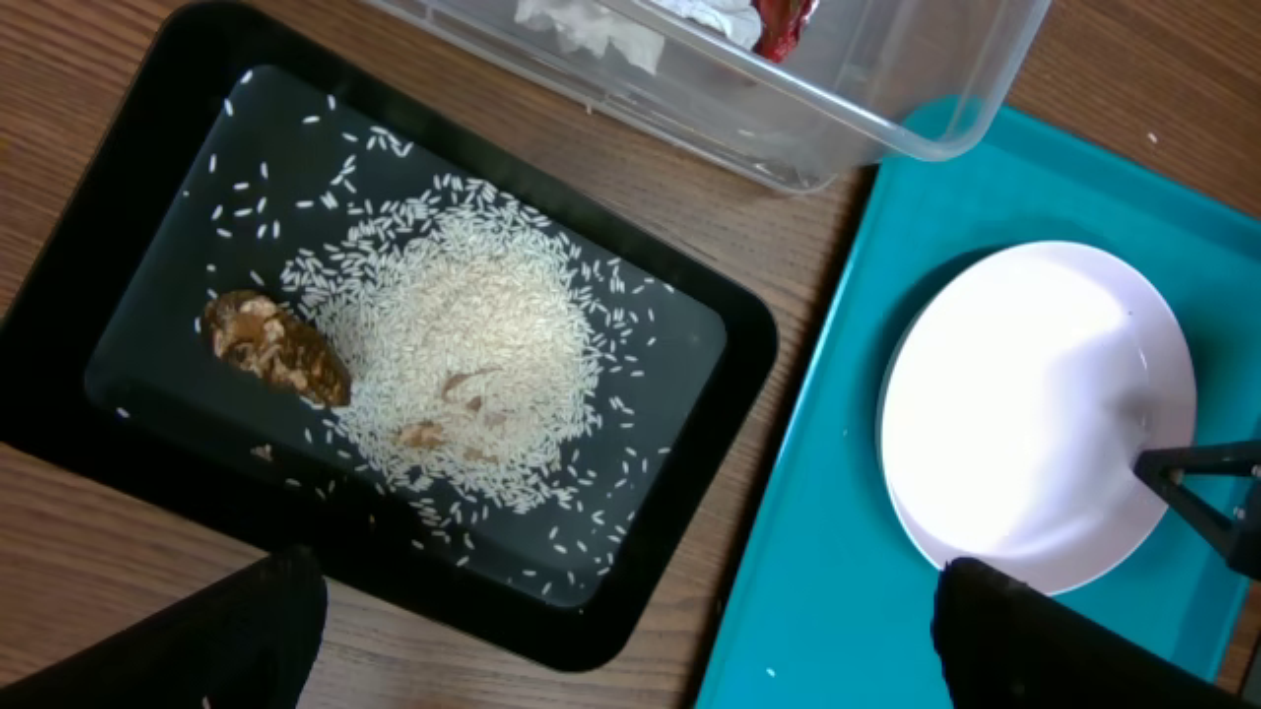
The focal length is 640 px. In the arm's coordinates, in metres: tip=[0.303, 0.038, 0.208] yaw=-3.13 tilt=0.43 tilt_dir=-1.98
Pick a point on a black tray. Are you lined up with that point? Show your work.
Black tray: pixel (99, 325)
Spot straight below the gripper: (549, 398)
Gap right in the image ≈ -0.187 m
Gap up in the image ≈ 0.033 m
Image right, in the arm's axes = (cos(yaw), sin(yaw)) = (cos(-3.13), sin(-3.13)) = (-1.000, -0.012)
Image up, in the arm's axes = (-sin(yaw), cos(yaw)) = (0.012, -1.000)
Move = gap right × image right + gap up × image up = -0.187 × (-1.000, -0.012) + 0.033 × (0.012, -1.000) = (0.187, -0.031) m
Goal = tip + move = (0.303, 0.038) + (0.187, -0.031) = (0.490, 0.007) m
Distance to move = √(0.187² + (-0.031)²) = 0.190 m
Lined up (within 0.02 m)? 0.190 ≥ 0.02, so no
